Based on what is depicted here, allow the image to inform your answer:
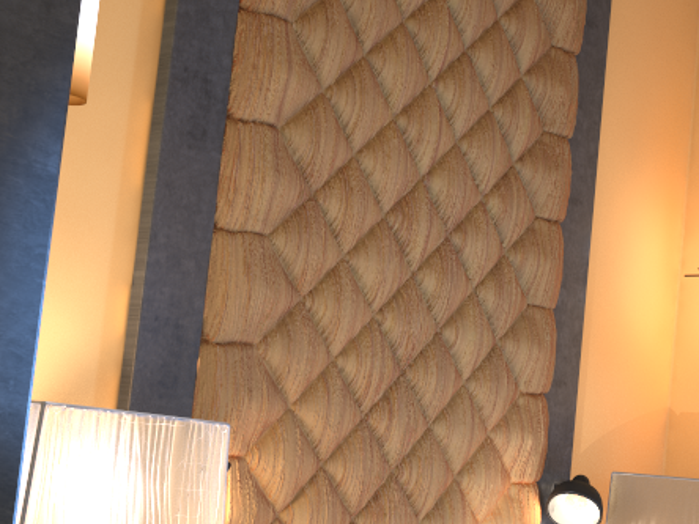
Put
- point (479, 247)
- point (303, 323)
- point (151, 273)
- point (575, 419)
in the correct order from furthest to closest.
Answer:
1. point (575, 419)
2. point (479, 247)
3. point (303, 323)
4. point (151, 273)

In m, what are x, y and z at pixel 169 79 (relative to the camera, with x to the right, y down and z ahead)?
(-0.45, -0.45, 3.53)

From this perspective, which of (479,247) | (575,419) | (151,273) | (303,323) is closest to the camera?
(151,273)

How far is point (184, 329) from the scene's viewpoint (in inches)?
140

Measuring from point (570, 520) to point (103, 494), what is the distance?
7.55 ft

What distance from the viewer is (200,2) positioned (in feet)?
11.9

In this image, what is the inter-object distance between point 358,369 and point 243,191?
0.64 m

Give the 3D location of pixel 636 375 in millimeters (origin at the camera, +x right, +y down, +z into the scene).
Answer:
(1077, 424, 5165)

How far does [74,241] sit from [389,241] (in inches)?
40.1

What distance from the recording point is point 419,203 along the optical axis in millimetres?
4147

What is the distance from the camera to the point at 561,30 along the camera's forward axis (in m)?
4.70

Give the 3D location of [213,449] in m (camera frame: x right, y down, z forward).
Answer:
(-0.28, 0.39, 2.91)

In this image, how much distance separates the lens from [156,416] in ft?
9.23

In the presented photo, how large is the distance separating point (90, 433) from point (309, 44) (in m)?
1.53

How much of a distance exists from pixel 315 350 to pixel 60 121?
2006 mm

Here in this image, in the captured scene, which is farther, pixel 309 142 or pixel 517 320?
pixel 517 320

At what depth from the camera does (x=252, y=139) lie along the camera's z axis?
368cm

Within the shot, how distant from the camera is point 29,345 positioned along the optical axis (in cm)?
183

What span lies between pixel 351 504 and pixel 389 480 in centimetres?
17

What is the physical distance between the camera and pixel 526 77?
15.0 ft

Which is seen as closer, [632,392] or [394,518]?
[394,518]

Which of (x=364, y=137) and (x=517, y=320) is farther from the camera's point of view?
(x=517, y=320)

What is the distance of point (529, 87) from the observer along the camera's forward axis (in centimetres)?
459
